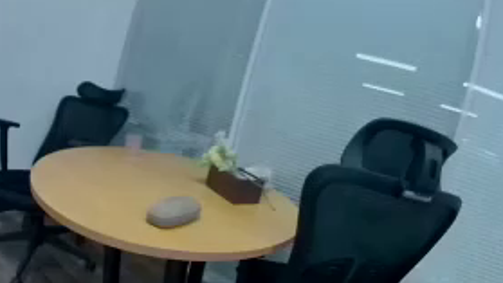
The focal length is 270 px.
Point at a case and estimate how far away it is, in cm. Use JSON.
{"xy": [173, 215], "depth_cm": 63.3}
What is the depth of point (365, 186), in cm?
62.7
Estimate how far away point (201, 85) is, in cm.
152.2
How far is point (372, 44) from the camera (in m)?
1.195
